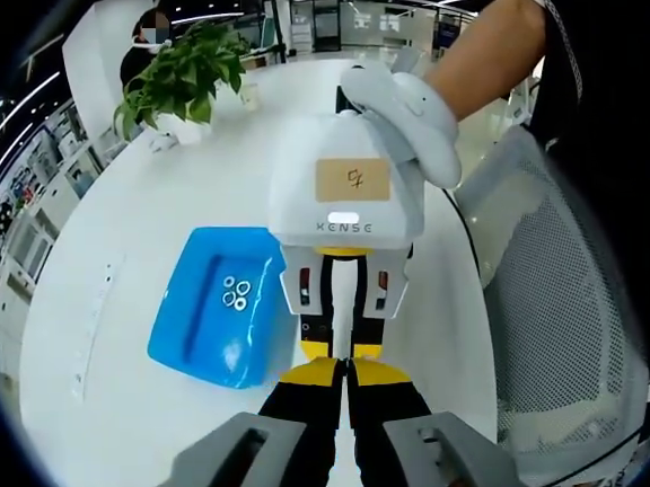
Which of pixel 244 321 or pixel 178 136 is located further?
pixel 178 136

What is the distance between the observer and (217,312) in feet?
0.824

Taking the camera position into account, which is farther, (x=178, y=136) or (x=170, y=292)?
(x=178, y=136)

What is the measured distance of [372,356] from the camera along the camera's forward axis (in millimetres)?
159

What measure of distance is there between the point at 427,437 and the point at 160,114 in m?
0.752

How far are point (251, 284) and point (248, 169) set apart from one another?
25.4 cm

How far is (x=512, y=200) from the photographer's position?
259 millimetres

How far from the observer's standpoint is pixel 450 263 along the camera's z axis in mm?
268

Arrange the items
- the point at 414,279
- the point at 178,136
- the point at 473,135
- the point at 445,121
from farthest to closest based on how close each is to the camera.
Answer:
the point at 473,135 → the point at 178,136 → the point at 414,279 → the point at 445,121

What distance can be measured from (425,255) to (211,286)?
27.2 centimetres

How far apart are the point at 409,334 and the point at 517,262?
178 mm

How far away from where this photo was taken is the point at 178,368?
0.165 meters

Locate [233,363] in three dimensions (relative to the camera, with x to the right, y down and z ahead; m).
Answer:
(-0.098, 0.123, 0.213)

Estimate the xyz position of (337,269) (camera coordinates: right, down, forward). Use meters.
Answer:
(0.015, 0.031, 0.278)

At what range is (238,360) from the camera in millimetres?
216

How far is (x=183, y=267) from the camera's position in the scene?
0.795 feet

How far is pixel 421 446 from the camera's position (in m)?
0.040
